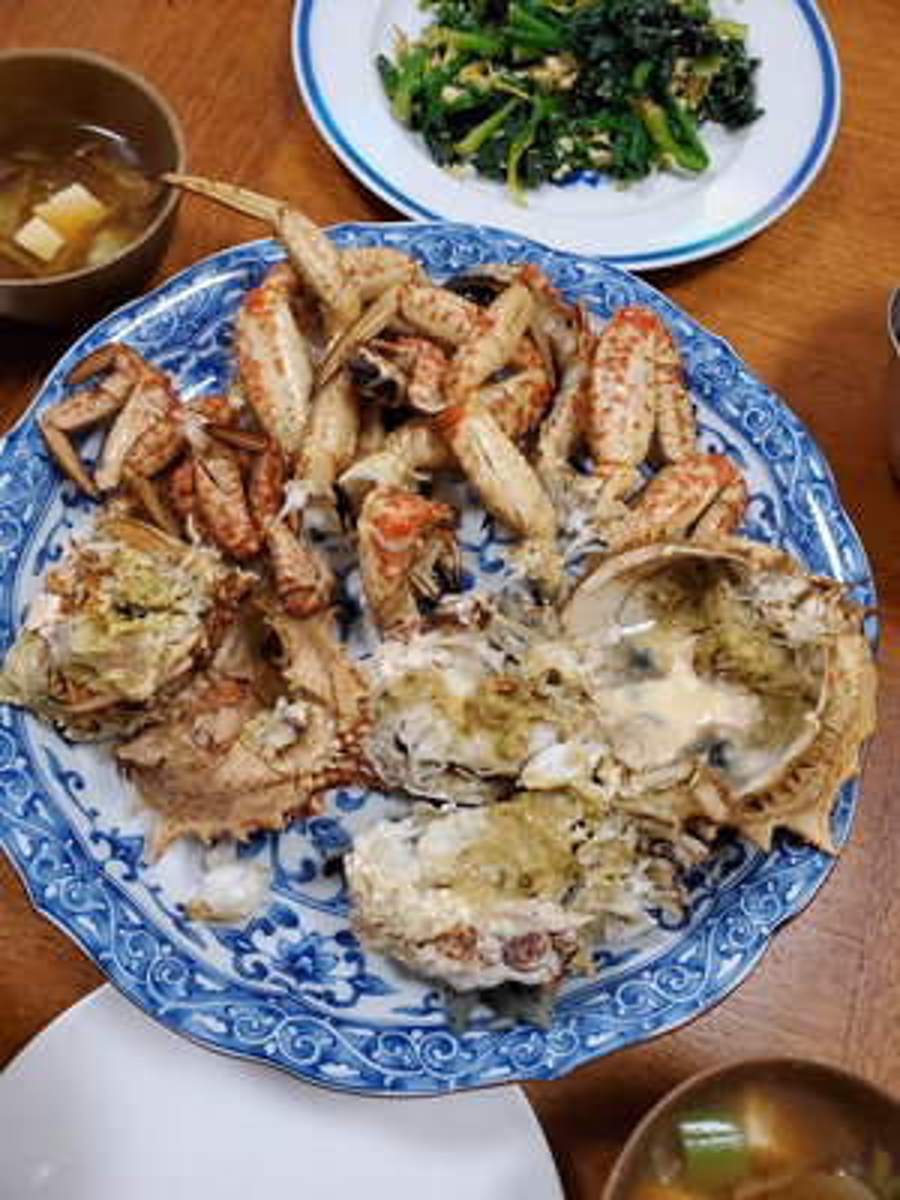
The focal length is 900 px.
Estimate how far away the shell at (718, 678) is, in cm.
31.2
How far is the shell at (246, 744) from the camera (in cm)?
29.6
